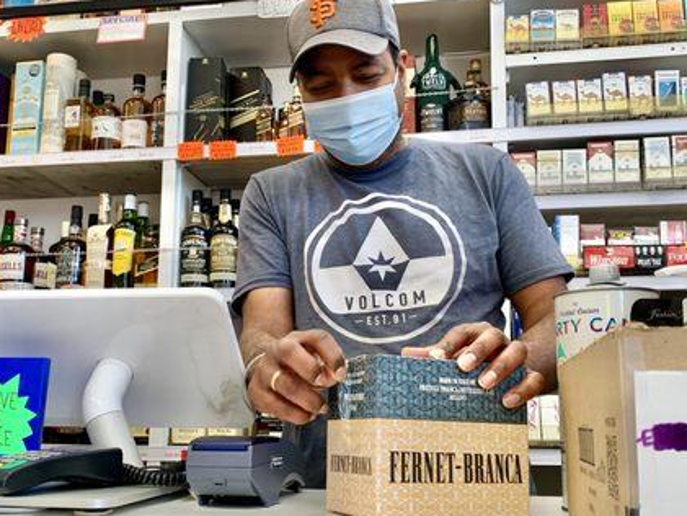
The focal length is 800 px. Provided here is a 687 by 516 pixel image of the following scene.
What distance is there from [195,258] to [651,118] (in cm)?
144

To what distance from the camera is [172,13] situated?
2656 mm

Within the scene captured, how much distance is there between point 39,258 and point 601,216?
1.89 m

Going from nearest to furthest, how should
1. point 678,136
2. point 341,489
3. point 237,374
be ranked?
point 341,489 < point 237,374 < point 678,136

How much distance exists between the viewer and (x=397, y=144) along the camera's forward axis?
149 centimetres

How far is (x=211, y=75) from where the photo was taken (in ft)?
8.58

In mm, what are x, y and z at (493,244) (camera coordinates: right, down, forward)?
(262, -24, 1389)

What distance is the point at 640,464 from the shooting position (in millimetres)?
432

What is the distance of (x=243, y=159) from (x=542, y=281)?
139 cm

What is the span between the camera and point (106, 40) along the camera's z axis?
217cm

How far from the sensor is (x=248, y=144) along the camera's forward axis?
96.4 inches

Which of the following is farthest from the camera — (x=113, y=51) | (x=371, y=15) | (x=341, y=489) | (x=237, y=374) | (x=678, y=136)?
(x=113, y=51)

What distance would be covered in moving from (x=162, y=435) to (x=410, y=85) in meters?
1.35

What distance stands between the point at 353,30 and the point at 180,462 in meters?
0.74

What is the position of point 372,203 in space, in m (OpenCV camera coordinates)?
(0.05, -0.10, 1.43)

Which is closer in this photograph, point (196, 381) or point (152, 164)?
point (196, 381)

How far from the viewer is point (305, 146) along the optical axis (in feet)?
7.77

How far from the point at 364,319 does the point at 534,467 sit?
1.09m

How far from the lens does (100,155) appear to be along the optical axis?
8.36 ft

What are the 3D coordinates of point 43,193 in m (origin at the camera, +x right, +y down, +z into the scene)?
(-1.12, -0.24, 2.97)

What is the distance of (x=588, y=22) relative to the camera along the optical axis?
2.41 m

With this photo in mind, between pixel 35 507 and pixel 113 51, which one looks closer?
pixel 35 507
